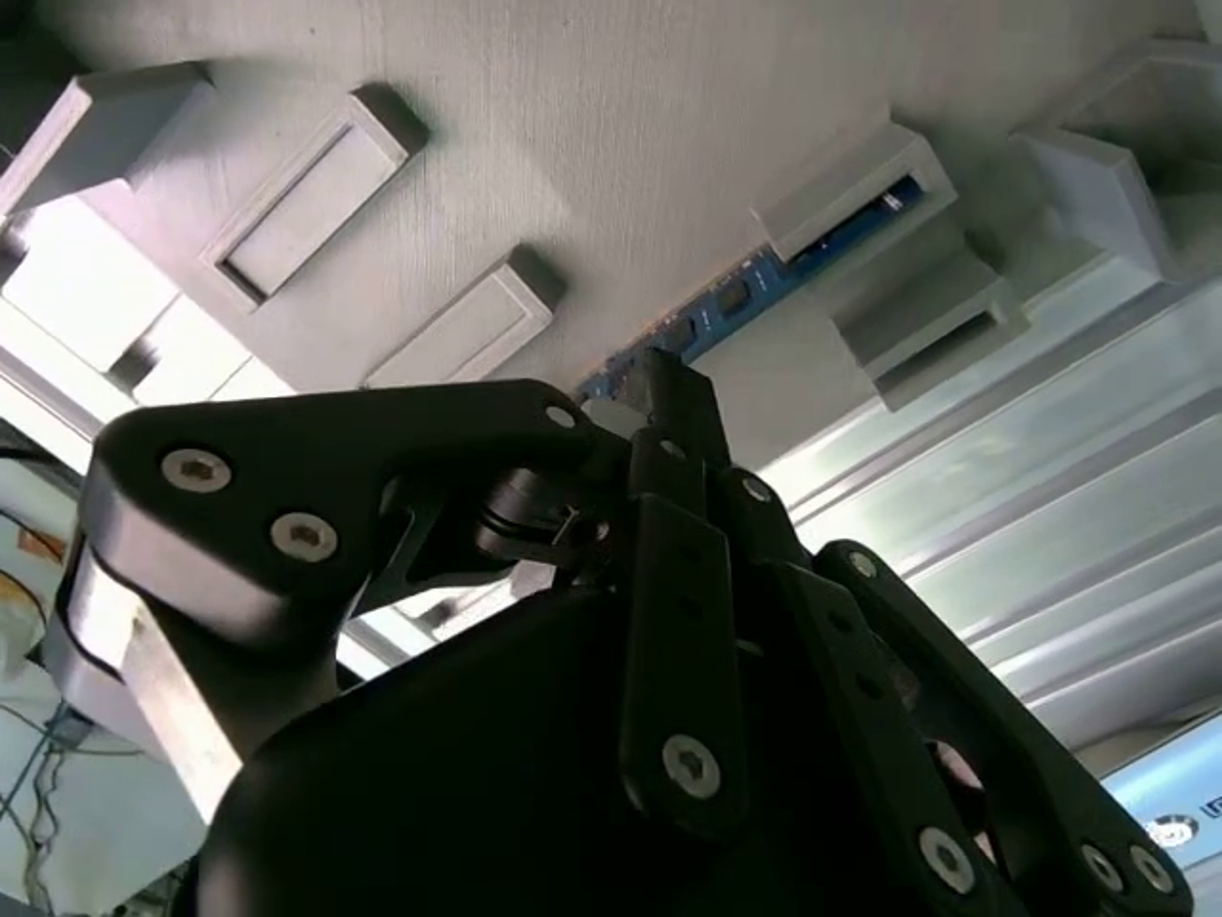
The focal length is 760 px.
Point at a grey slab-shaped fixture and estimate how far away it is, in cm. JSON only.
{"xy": [371, 138], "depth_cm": 16.1}
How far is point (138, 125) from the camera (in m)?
0.157
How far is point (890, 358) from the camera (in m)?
0.171
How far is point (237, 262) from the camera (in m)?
0.178
